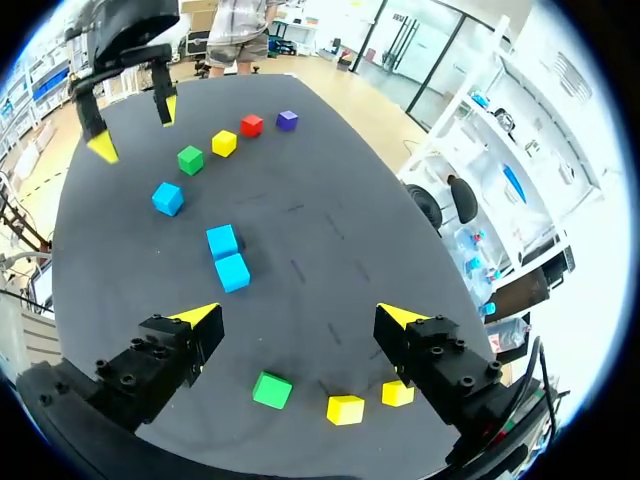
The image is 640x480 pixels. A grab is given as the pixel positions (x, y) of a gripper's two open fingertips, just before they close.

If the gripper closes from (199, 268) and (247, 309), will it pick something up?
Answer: No

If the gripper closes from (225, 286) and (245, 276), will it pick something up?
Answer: No

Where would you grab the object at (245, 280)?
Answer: [[212, 284], [254, 268]]

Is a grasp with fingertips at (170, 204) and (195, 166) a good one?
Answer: No

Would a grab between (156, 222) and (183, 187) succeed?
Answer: Yes

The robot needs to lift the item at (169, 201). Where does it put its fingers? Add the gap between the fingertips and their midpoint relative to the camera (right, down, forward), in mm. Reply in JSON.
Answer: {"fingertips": [[163, 229], [175, 181]], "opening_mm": 81, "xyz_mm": [-188, -41, 245]}

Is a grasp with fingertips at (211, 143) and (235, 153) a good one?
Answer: Yes

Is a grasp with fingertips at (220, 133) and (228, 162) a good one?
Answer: Yes

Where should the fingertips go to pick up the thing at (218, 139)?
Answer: [[210, 158], [240, 138]]

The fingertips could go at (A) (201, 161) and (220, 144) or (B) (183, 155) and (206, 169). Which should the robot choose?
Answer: B

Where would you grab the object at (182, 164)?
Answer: [[176, 176], [205, 153]]

